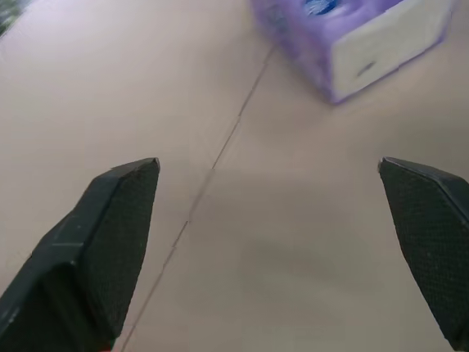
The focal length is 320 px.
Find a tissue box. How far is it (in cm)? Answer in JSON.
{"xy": [354, 24], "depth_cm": 15.8}
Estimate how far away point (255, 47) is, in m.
0.24
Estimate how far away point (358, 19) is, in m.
0.16
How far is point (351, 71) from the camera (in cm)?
17.9
